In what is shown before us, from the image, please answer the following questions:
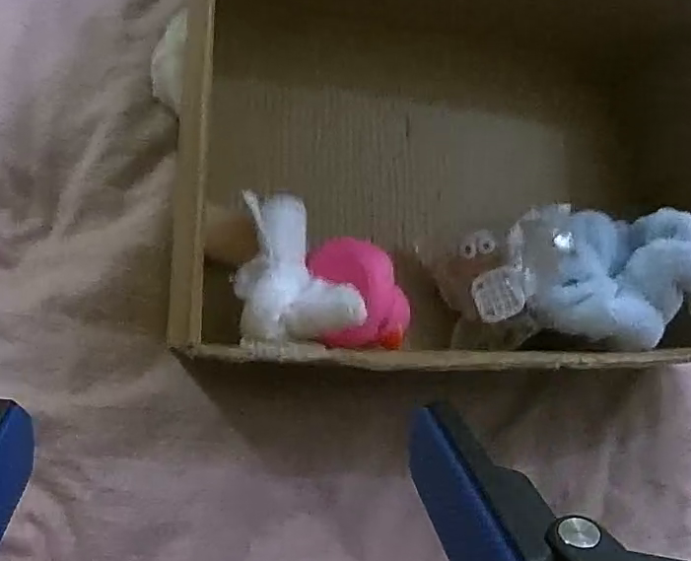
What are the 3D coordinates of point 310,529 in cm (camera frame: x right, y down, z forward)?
(-1.0, 9.7, 22.2)

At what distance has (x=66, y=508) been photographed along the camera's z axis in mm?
193

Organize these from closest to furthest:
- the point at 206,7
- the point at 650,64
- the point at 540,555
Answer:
the point at 540,555, the point at 206,7, the point at 650,64

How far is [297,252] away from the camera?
239 mm

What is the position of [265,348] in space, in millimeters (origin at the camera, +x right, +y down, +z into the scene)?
(-21, 18, 163)

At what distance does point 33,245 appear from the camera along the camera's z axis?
24.6 cm

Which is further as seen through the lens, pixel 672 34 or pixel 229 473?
pixel 672 34

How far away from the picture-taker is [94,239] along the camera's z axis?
0.821 feet

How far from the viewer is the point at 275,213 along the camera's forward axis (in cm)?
23.9

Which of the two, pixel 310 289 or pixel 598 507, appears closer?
pixel 310 289

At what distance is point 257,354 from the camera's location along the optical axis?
0.531 feet

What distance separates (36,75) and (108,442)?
19.4 centimetres

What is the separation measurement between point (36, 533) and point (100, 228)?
0.136m

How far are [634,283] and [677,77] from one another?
0.144 m

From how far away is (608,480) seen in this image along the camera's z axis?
271 millimetres

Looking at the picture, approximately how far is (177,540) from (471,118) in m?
0.246

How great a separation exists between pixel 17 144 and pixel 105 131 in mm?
45

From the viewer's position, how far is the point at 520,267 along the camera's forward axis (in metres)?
0.266

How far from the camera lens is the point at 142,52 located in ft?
0.980

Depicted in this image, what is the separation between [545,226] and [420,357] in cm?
11.6

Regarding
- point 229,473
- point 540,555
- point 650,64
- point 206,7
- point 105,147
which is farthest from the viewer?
point 650,64

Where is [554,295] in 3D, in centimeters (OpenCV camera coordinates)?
(9.5, 0.7, 26.5)

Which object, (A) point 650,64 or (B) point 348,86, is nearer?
(B) point 348,86
